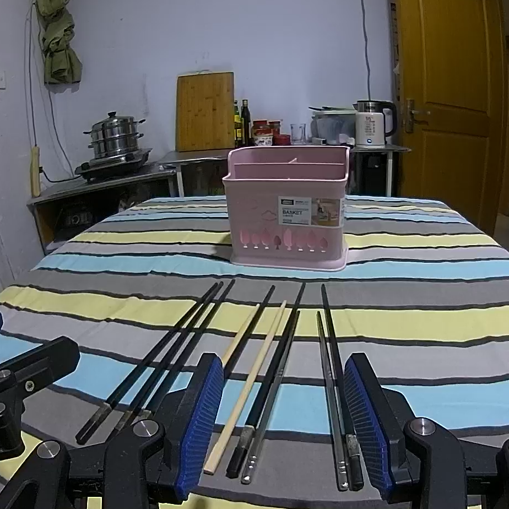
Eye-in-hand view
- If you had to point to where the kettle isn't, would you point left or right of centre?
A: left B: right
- A
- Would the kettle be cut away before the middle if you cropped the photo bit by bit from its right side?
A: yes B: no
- A
